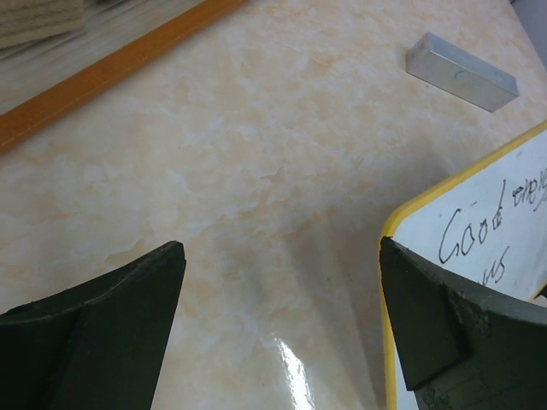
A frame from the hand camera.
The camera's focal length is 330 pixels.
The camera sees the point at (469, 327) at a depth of 7.9 centimeters.
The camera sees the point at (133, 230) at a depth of 26.5 centimeters.
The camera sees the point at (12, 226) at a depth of 23.5 centimeters.
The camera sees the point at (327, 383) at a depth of 28.1 centimeters.
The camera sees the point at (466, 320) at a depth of 8.1 centimeters.
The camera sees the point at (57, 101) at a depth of 25.4 centimeters.
